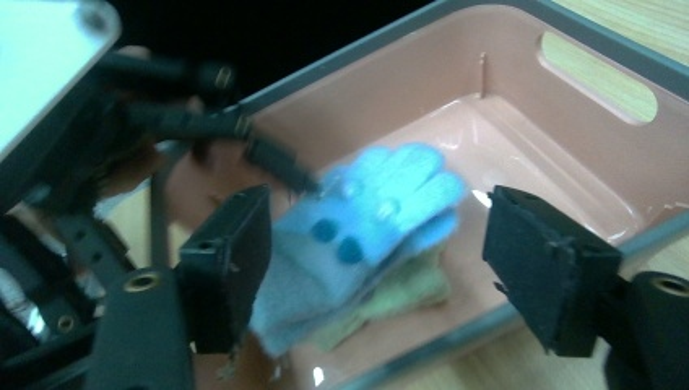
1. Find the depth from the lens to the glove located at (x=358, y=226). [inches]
7.1in
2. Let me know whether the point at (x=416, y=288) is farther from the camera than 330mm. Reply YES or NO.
NO
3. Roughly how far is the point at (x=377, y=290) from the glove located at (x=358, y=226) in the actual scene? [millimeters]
38mm
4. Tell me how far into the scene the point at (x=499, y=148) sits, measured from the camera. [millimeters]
261mm
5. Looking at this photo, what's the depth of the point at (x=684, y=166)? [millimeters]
169mm
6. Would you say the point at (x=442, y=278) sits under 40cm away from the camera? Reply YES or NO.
YES
